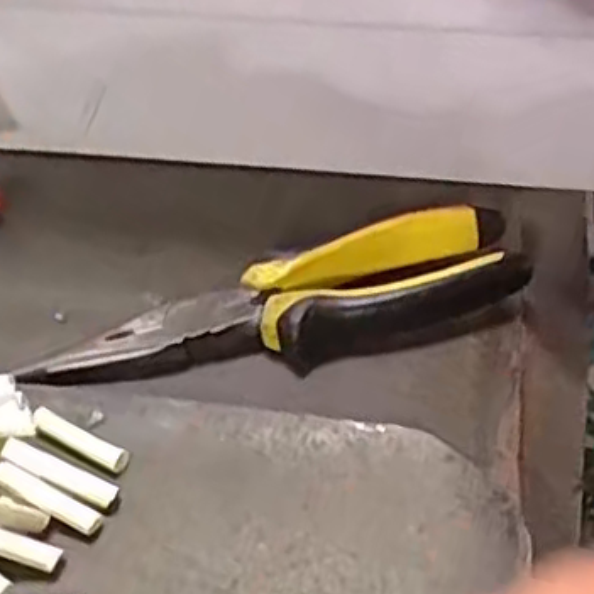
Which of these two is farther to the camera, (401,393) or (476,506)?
(401,393)

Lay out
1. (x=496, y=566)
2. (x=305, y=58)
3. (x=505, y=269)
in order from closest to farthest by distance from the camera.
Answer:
(x=496, y=566) < (x=505, y=269) < (x=305, y=58)

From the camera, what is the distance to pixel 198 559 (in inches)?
11.36

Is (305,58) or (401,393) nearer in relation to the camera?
(401,393)

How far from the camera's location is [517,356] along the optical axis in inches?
13.56

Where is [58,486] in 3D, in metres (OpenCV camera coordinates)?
(-0.074, 0.059, 0.301)

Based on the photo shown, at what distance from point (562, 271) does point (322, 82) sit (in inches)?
5.07

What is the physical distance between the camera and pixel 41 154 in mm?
453

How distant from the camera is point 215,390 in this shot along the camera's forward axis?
1.097 ft

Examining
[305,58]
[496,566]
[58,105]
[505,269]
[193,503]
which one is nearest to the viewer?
[496,566]

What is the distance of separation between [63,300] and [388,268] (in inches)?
5.06

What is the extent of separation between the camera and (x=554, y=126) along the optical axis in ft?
1.308

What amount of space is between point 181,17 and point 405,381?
0.172 metres

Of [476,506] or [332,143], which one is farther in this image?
[332,143]

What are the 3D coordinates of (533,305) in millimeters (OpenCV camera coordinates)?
(93, 3, 371)

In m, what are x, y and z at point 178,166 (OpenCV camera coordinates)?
(-0.055, -0.061, 0.441)

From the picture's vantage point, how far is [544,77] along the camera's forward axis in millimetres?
379

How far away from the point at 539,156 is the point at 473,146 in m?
0.030

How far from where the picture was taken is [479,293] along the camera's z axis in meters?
0.345

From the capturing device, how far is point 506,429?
12.47 inches

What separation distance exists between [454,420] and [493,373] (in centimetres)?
2.9

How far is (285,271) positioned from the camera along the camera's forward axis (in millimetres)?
351

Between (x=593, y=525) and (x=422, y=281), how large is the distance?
98.8cm
